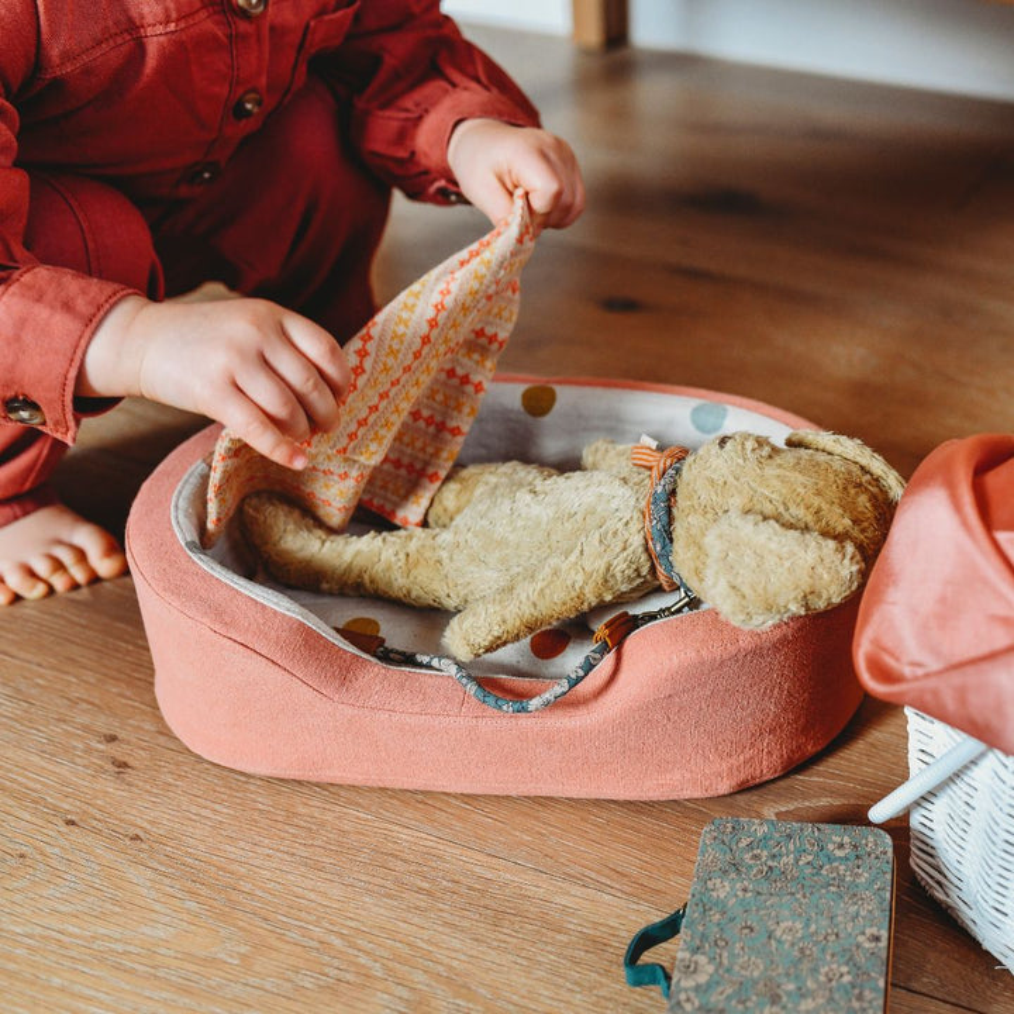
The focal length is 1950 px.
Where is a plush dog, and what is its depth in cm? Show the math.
Position in the image: (603, 544)
Endpoints: (271, 566), (890, 510)
Size in pixels = √((890 - 271)² + (566 - 510)²) = 622 px
Actual size ≈ 26.4 cm
Depth = focal length × actual size / size in pixels = 1950 × 26.4 / 622 = 82.8 cm
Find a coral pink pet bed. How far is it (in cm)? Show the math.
Position in the image: (426, 721)
Endpoints: (149, 631), (848, 665)
Size in pixels = √((848 - 149)² + (665 - 631)²) = 700 px
Actual size ≈ 29.5 cm
Depth = focal length × actual size / size in pixels = 1950 × 29.5 / 700 = 82.2 cm
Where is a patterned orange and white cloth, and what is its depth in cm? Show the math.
Position in the image: (397, 395)
Endpoints: (211, 541), (533, 234)
Size in pixels = √((533 - 211)² + (541 - 234)²) = 445 px
Actual size ≈ 20.4 cm
Depth = focal length × actual size / size in pixels = 1950 × 20.4 / 445 = 89.4 cm
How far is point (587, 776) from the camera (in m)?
0.821
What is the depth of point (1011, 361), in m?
1.138
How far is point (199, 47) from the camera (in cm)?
92.4
